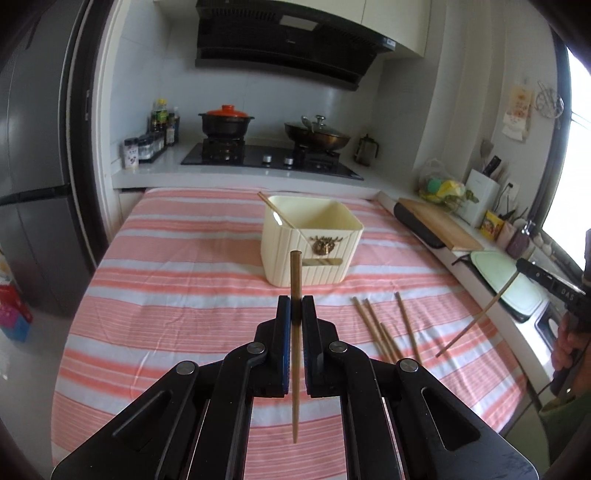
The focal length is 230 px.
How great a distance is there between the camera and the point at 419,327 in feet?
1.232

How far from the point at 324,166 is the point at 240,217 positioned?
1.813 feet

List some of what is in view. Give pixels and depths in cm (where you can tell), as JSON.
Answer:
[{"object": "cream utensil holder", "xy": [310, 244], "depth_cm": 36.7}, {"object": "wooden chopstick", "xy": [296, 281]}]

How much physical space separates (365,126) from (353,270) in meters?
1.170

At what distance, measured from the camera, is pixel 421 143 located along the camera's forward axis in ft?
2.886

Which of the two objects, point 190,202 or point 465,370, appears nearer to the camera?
point 465,370

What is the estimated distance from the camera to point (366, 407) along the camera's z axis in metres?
0.045

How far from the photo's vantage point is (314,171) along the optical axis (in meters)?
0.889

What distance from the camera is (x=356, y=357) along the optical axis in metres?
0.067

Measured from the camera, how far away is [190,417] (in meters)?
0.045

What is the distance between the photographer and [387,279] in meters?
0.481

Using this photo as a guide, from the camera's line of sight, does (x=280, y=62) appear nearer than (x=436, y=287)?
No

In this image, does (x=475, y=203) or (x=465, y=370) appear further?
(x=475, y=203)

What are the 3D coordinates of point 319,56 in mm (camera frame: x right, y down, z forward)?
(131, -940, 848)

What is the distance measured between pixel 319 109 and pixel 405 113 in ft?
1.608

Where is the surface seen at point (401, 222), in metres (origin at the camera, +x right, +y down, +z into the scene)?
(0.386, -0.080, 0.752)

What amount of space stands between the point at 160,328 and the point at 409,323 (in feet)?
1.414

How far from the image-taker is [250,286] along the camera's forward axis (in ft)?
1.294
